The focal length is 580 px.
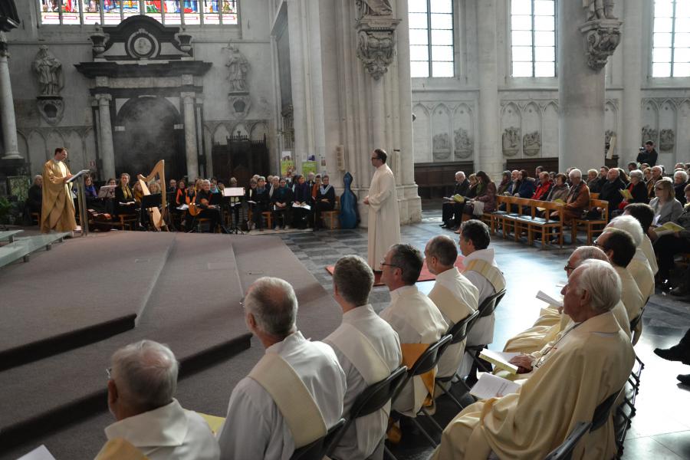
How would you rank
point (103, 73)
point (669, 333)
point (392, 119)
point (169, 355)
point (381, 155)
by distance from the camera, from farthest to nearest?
1. point (103, 73)
2. point (392, 119)
3. point (381, 155)
4. point (669, 333)
5. point (169, 355)

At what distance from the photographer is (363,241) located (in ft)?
37.6

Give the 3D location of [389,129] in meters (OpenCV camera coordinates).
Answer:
(1.03, -2.36, 13.55)

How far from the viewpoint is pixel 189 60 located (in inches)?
883

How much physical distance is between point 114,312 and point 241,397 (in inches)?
127

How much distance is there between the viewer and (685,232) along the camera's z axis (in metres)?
7.31

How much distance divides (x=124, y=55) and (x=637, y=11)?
1912 cm

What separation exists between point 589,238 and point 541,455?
27.6 feet

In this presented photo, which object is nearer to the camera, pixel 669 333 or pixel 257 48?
pixel 669 333

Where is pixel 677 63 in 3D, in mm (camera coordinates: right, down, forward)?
(13128, -6587, 22906)

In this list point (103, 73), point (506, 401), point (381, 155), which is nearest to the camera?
point (506, 401)

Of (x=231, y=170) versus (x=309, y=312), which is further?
(x=231, y=170)

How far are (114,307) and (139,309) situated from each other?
8.5 inches

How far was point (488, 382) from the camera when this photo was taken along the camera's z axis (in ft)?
10.1

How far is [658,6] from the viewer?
22562mm

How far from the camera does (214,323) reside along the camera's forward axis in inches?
200

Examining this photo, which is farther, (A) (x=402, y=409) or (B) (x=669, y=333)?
(B) (x=669, y=333)

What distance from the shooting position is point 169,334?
4.77 meters

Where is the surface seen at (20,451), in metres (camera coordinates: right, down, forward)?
(-1.78, 1.22, 3.19)

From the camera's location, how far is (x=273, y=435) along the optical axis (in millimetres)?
2176

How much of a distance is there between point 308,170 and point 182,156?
9437 mm

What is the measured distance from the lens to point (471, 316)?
3.77 meters

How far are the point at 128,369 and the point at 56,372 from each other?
255 centimetres
